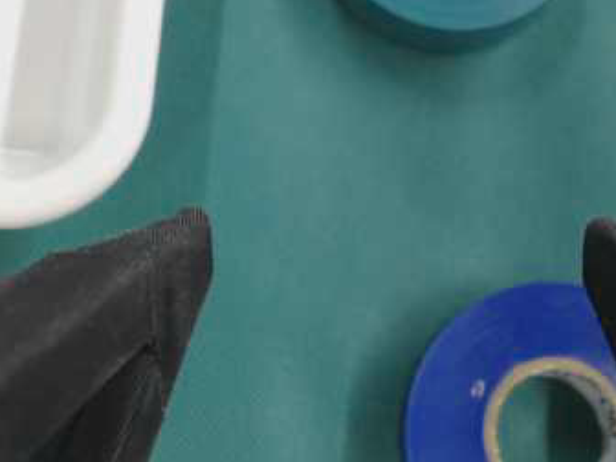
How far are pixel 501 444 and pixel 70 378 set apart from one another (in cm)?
19.8

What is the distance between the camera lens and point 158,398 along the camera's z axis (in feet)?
0.488

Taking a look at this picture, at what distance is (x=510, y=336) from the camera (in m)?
0.285

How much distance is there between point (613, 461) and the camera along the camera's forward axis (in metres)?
0.284

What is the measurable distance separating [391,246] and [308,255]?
0.022 m

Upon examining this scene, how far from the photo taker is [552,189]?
31.3 centimetres

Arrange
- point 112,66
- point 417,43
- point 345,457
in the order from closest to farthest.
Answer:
point 112,66
point 345,457
point 417,43

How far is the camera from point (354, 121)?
0.314 meters

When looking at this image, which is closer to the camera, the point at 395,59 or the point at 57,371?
the point at 57,371

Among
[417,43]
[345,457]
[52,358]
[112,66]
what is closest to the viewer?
[52,358]

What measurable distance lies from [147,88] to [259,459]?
0.313 ft

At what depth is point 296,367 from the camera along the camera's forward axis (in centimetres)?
29.8

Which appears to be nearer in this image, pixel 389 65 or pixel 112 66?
pixel 112 66

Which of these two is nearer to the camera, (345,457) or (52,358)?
(52,358)

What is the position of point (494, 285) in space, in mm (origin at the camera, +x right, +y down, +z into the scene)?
(49, 14, 306)

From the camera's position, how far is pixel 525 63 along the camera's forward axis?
12.61 inches

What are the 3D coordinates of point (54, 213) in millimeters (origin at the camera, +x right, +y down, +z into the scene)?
(-57, -4, 267)

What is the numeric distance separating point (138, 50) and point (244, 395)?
9.0cm

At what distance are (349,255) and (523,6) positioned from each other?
0.081 meters

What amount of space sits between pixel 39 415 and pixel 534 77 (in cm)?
23.5

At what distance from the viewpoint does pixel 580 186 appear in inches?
12.34

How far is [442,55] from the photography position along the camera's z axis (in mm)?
319

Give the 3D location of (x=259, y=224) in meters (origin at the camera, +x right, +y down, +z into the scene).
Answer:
(-0.013, -0.002, 0.306)
